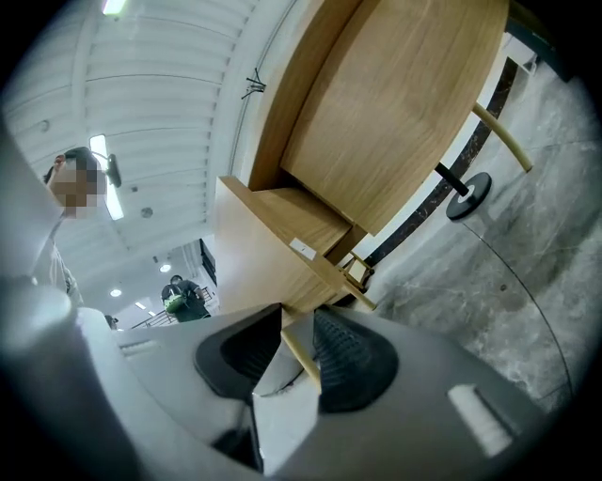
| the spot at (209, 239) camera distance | 340 centimetres |
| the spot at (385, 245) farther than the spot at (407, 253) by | 33 centimetres |
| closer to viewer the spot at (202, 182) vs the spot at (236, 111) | the spot at (236, 111) |
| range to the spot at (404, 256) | 72 centimetres |
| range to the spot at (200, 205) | 262 centimetres |
